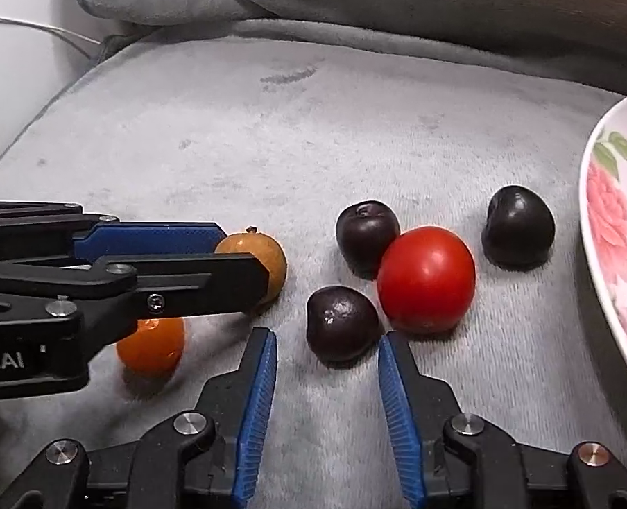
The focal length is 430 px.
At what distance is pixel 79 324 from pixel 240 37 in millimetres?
288

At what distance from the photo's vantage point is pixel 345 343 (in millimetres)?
126

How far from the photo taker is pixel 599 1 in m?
0.140

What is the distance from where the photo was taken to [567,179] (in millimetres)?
150

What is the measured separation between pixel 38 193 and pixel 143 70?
0.450 ft

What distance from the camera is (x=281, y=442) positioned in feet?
0.406

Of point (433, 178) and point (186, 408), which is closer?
point (186, 408)

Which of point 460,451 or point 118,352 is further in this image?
point 118,352

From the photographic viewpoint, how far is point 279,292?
6.17 inches

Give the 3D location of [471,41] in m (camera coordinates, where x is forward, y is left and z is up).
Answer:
(0.215, -0.092, 0.124)

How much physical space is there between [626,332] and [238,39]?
31.6 centimetres

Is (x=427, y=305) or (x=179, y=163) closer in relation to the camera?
(x=427, y=305)

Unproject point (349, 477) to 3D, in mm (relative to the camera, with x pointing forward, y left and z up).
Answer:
(112, -10, -65)

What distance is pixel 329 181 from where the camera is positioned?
18.4 centimetres

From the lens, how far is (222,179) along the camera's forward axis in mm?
202

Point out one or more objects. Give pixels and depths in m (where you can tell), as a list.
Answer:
- dark plum (342,323): 0.126 m
- floral plate (618,240): 0.107 m
- cable (42,27)
- red tomato (426,280): 0.118 m

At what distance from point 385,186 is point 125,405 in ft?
0.445

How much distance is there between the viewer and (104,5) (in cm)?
29.1
